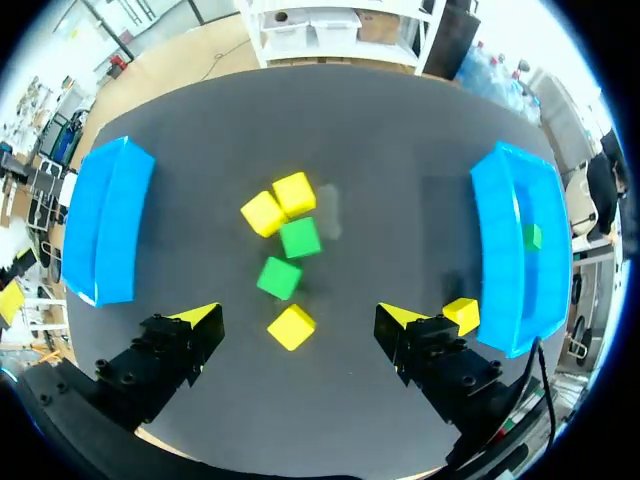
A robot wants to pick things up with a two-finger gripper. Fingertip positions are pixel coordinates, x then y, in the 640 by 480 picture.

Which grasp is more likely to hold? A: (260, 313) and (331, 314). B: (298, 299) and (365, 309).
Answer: A

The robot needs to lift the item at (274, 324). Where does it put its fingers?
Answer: [[271, 341], [317, 300]]

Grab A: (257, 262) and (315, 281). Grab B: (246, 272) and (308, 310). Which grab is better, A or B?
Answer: A

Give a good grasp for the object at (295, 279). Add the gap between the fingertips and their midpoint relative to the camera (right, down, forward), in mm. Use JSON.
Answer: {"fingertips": [[259, 265], [309, 289]], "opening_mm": 53, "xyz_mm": [-22, 41, 195]}

